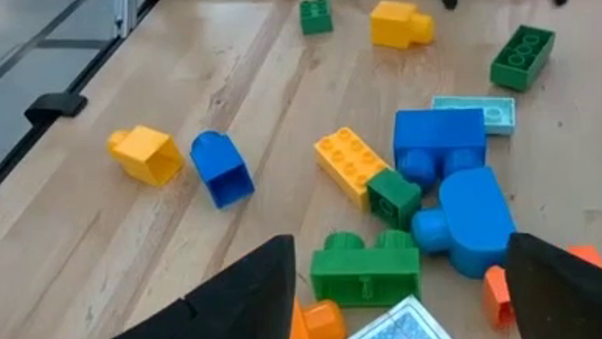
quick q: the point at (x=383, y=240) under 50 centimetres from the cam? Yes or no?
Yes
Which is closest to the camera between the point at (x=350, y=125) and the point at (x=350, y=308)?
The nearer one is the point at (x=350, y=308).
Estimate the real-world distance between the point at (x=416, y=162) and the point at (x=534, y=143). Report lengths in centimeters.
Just about 9.9 centimetres.
Looking at this photo, what's the depth of the point at (x=318, y=173) in centimeters?
It's 38.8 centimetres away.
Where along the depth axis is the point at (x=451, y=156), counting from the camera in centimeters?
33.6 centimetres from the camera.
Checking: how far is the point at (x=451, y=156) from the point at (x=350, y=125) in centimeters?
~10.6 centimetres
